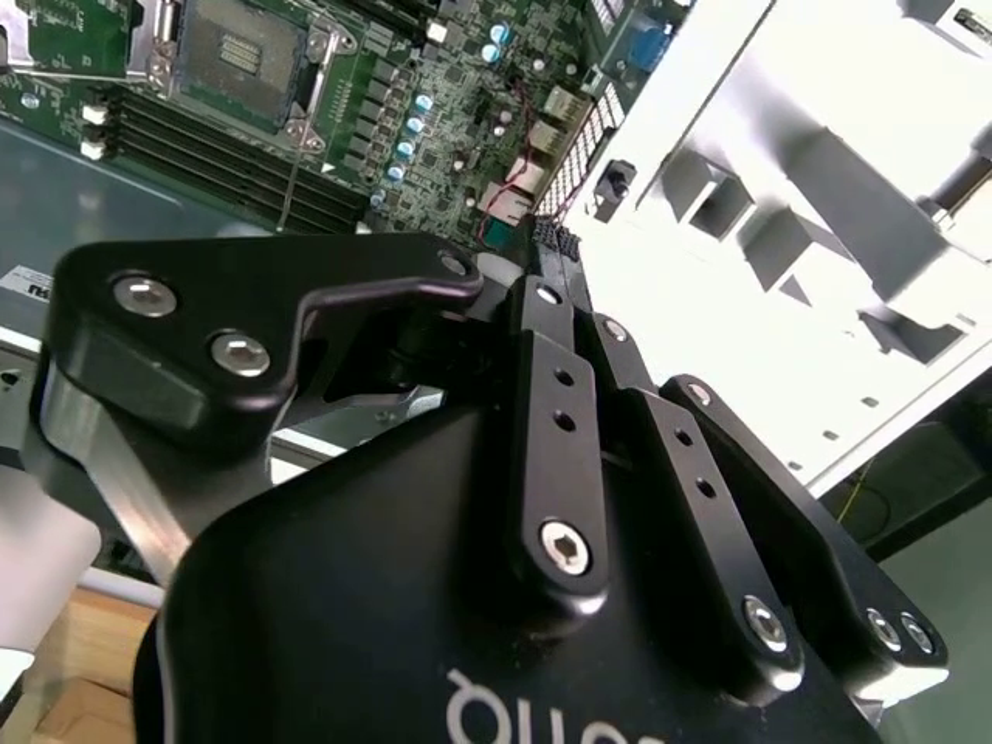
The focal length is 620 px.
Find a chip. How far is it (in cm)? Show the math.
Position in the image: (242, 53)
Opposite edges: (181, 40), (296, 82)
Apparent size = sqrt((296 - 181)**2 + (82 - 40)**2) = 122 px
Actual size ~ 5.8 cm
Distance from the camera = focal length * actual size / apparent size = 620 * 5.8 / 122 = 29.5 cm
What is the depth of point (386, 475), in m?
0.08
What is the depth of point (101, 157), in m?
0.33
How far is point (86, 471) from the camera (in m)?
0.08
